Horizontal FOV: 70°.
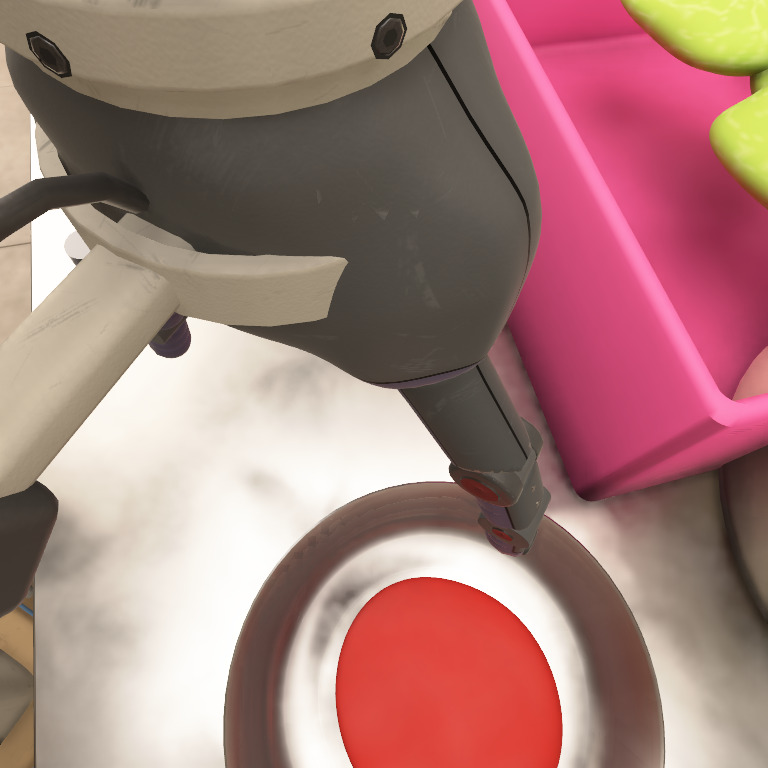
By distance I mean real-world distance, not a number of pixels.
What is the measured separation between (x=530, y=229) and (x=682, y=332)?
0.579 ft

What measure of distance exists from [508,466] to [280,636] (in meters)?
0.198

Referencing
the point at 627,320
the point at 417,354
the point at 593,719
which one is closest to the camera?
the point at 417,354

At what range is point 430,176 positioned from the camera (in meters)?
0.064

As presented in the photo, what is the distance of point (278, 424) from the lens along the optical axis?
341 mm

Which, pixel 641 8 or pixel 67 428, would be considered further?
pixel 641 8

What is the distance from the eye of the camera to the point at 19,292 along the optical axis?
1.331 m

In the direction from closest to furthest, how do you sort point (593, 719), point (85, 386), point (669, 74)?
point (85, 386) < point (593, 719) < point (669, 74)

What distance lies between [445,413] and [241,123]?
2.94 inches

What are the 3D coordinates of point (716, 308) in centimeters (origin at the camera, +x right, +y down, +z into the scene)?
(23.6, -5.3, 38.7)

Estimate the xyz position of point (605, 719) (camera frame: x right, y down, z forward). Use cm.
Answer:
(11.0, 16.6, 27.1)

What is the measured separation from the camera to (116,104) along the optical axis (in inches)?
2.16

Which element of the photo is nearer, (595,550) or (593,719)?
(593,719)

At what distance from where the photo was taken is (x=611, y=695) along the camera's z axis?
10.72 inches

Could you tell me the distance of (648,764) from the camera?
0.247m

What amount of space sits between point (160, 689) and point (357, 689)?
0.111 m

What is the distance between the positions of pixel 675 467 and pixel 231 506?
242mm

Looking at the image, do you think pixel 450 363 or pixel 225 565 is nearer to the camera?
pixel 450 363

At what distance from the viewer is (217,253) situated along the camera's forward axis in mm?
72

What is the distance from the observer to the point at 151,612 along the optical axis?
0.293 meters

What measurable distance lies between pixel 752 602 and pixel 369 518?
22.8 cm

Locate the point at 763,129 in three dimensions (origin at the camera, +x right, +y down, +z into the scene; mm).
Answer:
(202, -136, 291)

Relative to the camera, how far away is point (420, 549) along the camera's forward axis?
0.306 metres
